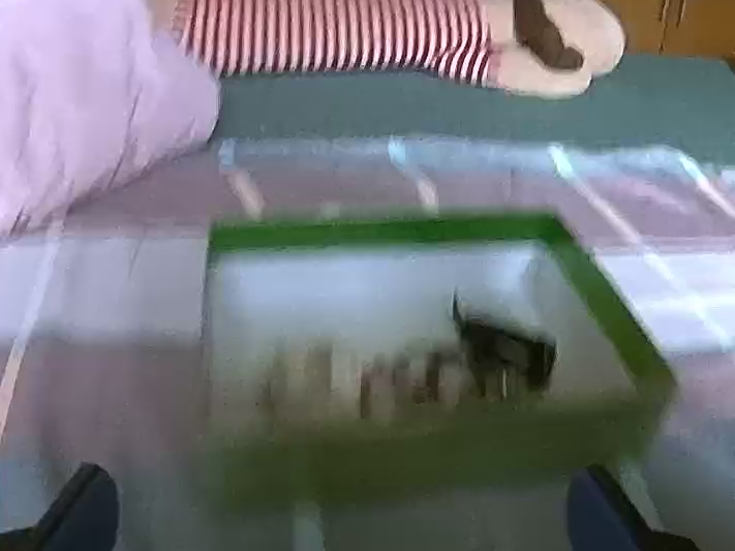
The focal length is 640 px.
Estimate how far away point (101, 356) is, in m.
0.44
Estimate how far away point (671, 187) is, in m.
0.71
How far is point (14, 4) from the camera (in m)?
0.60
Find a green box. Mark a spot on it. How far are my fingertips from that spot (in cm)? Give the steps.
Where the fingertips would meet: at (338, 462), depth ≈ 13.1 cm
Green box: at (376, 287), depth ≈ 49.5 cm
Ahead = object depth - fingertip depth = 49.5 - 13.1 = 36.4 cm
Right of the fingertips ≈ 2.9 cm
Down from the fingertips ≈ -4.2 cm
Total distance = √(ahead² + right² + down²) = √(36.4² + 2.9² + (-4.2)²) = 36.8 cm
